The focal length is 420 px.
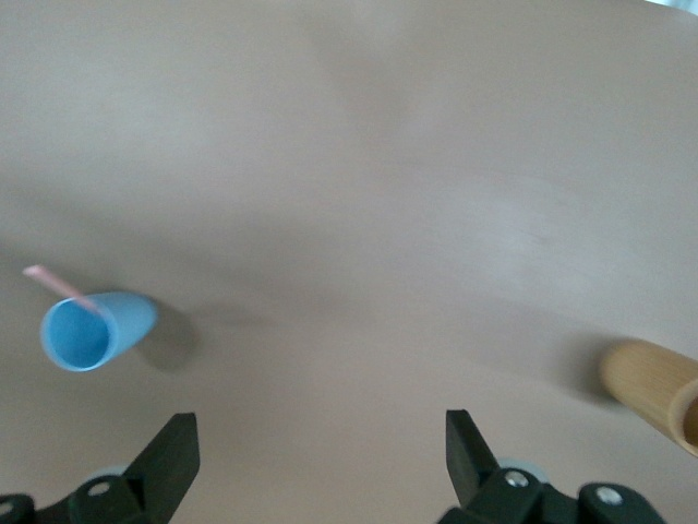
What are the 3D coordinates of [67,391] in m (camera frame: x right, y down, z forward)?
(-0.368, 0.165, 0.541)

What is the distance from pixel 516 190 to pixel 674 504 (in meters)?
0.416

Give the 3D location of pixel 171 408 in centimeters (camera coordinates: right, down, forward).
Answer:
(-23.1, 18.6, 53.8)

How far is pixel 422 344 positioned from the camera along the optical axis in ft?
1.657

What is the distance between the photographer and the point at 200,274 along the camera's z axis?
515 mm

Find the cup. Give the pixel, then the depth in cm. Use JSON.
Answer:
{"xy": [97, 328], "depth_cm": 48.8}

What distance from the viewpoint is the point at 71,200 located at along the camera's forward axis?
515 millimetres

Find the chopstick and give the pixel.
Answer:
(61, 285)

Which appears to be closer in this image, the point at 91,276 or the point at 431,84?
the point at 431,84

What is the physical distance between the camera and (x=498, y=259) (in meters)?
0.488

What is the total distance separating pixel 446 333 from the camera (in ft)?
1.645

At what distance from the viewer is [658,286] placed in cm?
47.4

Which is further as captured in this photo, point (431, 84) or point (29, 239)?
point (29, 239)

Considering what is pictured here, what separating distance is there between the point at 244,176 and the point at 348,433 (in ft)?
1.112

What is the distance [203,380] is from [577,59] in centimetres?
57.7

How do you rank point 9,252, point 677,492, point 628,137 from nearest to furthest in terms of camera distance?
point 628,137 → point 677,492 → point 9,252

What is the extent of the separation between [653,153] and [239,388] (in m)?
0.554

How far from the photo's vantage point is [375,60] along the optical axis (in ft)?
1.563

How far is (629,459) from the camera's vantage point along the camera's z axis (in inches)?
19.51
